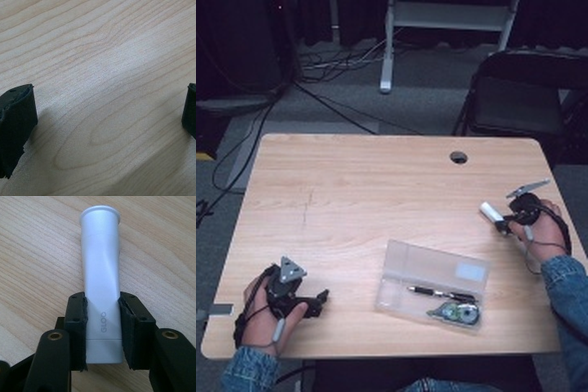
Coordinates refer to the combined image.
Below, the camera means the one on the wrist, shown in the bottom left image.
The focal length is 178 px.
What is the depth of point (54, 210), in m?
0.134
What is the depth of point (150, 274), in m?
0.122
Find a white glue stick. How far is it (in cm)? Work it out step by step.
Location: (101, 269)
Edge pixels: (85, 284), (119, 284)
Span in the image = 119 - 85 = 34 px
True span ≈ 1.5 cm
Distance from the camera = focal length * true span / span in the image = 178 * 1.5 / 34 = 7.9 cm
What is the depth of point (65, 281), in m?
0.119
